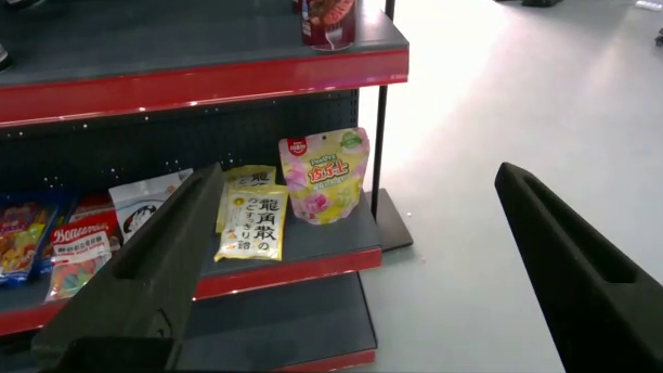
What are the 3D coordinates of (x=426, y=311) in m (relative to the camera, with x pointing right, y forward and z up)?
(0.317, 1.194, -0.418)

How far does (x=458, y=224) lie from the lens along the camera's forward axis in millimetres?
1440

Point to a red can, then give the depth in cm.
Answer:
[330,17], 37.9 cm

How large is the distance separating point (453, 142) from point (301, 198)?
129.9 centimetres

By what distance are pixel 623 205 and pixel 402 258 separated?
3.440 feet

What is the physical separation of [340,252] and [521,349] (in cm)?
80.2

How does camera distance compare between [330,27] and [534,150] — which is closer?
[330,27]

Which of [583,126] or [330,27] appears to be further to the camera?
[583,126]

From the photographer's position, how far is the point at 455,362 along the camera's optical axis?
3.595ft

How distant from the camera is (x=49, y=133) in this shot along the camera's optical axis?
0.741 meters

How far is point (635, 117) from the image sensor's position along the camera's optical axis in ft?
6.486

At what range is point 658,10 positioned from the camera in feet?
9.468

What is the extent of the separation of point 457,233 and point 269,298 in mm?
775

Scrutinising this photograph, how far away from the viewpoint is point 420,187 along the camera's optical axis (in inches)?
62.74

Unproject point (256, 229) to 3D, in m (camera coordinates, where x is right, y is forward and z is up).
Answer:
(-0.153, 0.735, -0.088)

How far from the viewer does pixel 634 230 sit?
146.7 cm

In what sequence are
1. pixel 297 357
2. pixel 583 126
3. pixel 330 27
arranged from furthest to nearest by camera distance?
pixel 583 126 → pixel 297 357 → pixel 330 27

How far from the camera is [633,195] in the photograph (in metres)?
1.597
